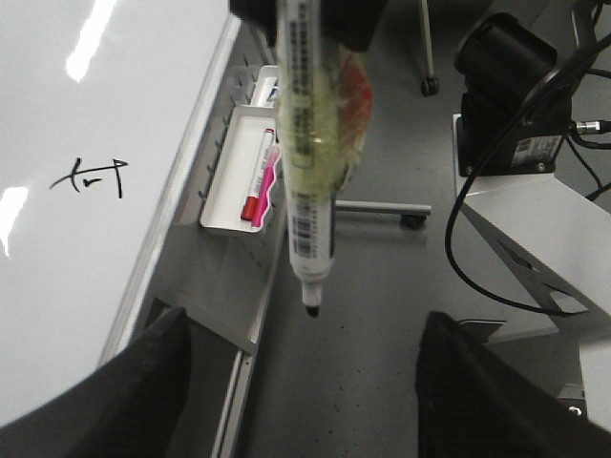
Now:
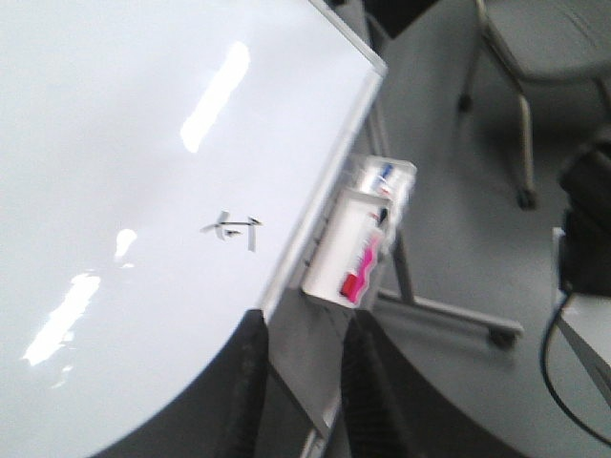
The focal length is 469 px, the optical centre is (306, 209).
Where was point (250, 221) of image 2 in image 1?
[114, 164]
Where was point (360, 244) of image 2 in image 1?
[259, 164]
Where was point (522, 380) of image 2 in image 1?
[435, 258]
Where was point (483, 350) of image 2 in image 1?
[397, 235]
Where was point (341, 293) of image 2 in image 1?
[243, 219]
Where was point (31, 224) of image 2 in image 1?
out of view
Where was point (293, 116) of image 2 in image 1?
[146, 23]
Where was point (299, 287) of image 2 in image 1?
[197, 222]
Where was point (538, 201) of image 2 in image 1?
[439, 87]
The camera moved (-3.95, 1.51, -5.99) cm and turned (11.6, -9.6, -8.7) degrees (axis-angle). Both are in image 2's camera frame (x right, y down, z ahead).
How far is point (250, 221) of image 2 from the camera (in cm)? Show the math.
Match in image 1: (114, 164)
Lens distortion: small
Corrected for the turn = (114, 164) rotated by (-11.6, 9.6, 8.7) degrees = (203, 238)
Parallax in x = 203 − 250 = -47 px
Pixels from centre = 203 − 306 = -103 px
Depth = (focal length × move right − pixels from centre × move ahead) / parallax = (469 × (-3.95) − (-103) × (-5.99)) / (-47) = (-1852.55 − 616.97) / (-47) = -2469.52 / (-47) = 52.5 cm
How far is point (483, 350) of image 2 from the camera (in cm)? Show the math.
Match in image 1: (397, 235)
Lens distortion: small
Corrected for the turn = (397, 235) rotated by (-11.6, 9.6, 8.7) degrees = (474, 357)
Parallax in x = 474 − 483 = -9 px, too small to triangulate
Depth by eye ≈ 133.3 cm
